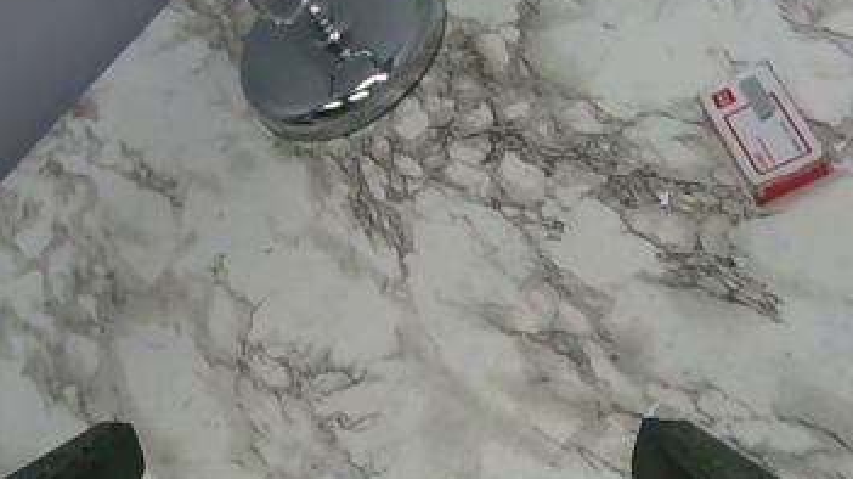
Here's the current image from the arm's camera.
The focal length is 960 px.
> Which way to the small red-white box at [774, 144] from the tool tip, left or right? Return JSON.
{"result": "right"}
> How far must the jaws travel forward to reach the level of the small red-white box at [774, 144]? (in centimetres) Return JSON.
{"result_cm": 27.1}
